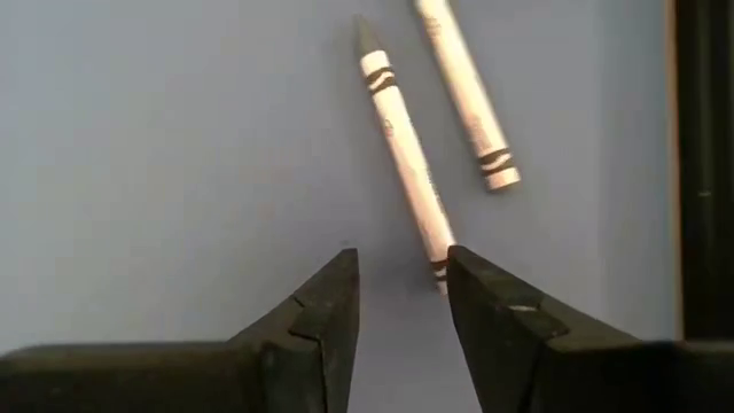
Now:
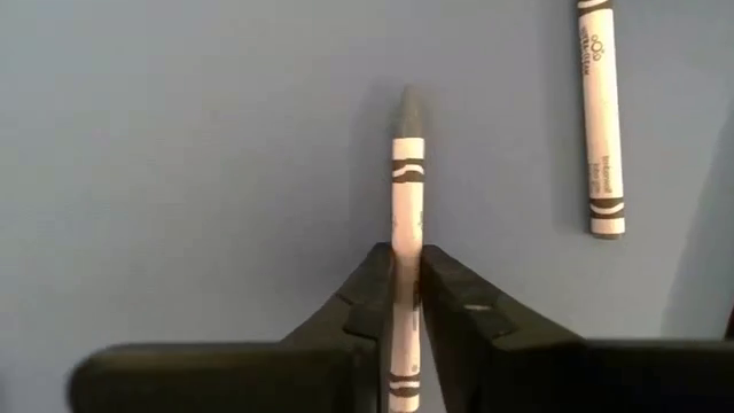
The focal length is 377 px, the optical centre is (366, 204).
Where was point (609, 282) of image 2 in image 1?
[525, 230]
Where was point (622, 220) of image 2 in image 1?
[511, 170]
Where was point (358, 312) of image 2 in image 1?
on the gripper
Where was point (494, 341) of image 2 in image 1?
on the gripper
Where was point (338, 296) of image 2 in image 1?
on the gripper
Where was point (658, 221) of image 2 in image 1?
[555, 162]
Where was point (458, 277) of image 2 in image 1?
on the gripper
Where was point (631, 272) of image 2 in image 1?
[544, 215]
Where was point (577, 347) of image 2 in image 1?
on the gripper
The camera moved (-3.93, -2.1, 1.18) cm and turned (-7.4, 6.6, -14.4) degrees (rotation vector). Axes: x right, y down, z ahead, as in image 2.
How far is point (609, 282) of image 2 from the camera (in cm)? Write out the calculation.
Same point in image 1: (525, 230)
Lens distortion: small
Without the rotation = (525, 230) rotated by (7.4, -6.6, 14.4) degrees = (471, 213)
Parallax in x = 471 - 609 = -138 px
Pixels from centre = 471 - 366 = 105 px
Depth = (focal length · move right - pixels from centre · move ahead) / parallax = (377 · (-3.93) - 105 · 1.18) / (-138) = (-1481.61 - 123.9) / (-138) = -1605.51 / (-138) = 11.6 cm
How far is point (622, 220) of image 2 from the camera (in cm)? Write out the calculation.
Same point in image 1: (511, 170)
Lens distortion: small
Without the rotation = (511, 170) rotated by (7.4, -6.6, 14.4) degrees = (475, 154)
Parallax in x = 475 - 622 = -147 px
Pixels from centre = 475 - 366 = 109 px
Depth = (focal length · move right - pixels from centre · move ahead) / parallax = (377 · (-3.93) - 109 · 1.18) / (-147) = (-1481.61 - 128.62) / (-147) = -1610.23 / (-147) = 11.0 cm
